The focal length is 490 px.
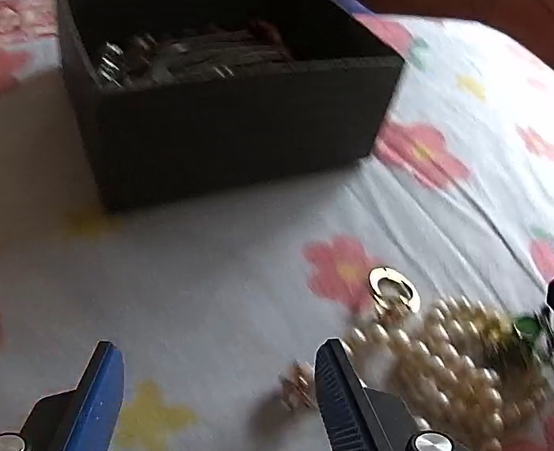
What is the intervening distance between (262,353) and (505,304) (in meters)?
0.109

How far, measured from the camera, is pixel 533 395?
156 millimetres

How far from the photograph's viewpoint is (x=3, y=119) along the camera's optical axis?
0.207 m

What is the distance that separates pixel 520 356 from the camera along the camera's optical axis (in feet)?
0.544

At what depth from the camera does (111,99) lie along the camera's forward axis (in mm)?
141

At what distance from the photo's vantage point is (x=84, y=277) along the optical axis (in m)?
0.160

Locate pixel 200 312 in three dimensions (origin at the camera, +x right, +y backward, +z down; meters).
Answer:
(-0.025, -0.160, 0.029)

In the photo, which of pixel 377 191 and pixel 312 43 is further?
pixel 312 43

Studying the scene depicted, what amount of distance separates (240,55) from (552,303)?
0.173 m

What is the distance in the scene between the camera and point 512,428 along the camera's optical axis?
0.498ft

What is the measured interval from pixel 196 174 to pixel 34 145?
0.266 feet

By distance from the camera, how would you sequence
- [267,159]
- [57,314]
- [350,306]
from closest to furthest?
[57,314] → [350,306] → [267,159]

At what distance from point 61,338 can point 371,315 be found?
10.8cm

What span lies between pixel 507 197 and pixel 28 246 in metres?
0.230

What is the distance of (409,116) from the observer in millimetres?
272

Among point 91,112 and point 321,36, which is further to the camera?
point 321,36

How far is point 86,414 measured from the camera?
0.272 feet

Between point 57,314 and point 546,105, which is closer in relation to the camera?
point 57,314

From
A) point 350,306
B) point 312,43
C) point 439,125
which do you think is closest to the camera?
point 350,306

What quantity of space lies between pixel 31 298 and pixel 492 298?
0.590 feet

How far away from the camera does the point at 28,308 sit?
0.479 feet

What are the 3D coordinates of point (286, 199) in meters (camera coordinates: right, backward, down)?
(0.004, -0.205, -0.011)

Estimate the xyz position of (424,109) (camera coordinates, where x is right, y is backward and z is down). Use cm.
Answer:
(9.1, -28.3, -7.0)
